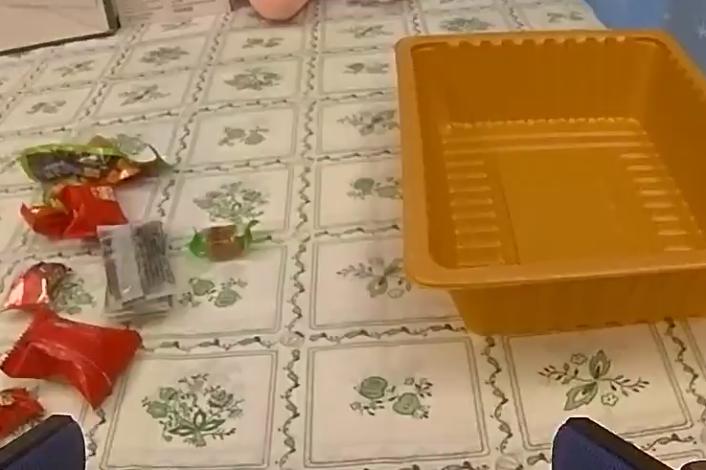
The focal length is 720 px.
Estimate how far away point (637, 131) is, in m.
0.501
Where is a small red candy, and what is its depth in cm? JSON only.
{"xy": [6, 411], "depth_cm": 34.7}
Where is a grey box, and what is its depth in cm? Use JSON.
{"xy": [6, 2], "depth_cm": 74.0}
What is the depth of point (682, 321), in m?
0.354
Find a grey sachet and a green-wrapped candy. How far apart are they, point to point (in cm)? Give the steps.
Grey sachet: at (135, 265), depth ≈ 41.6 cm
Green-wrapped candy: at (228, 243), depth ≈ 43.8 cm
Gap across the image ≈ 5.5 cm
Depth gap = 43.8 − 41.6 = 2.2 cm
Total distance = √(gap across the image² + depth gap²) = √(5.5² + 2.2²) = 5.9 cm
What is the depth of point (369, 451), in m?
0.324
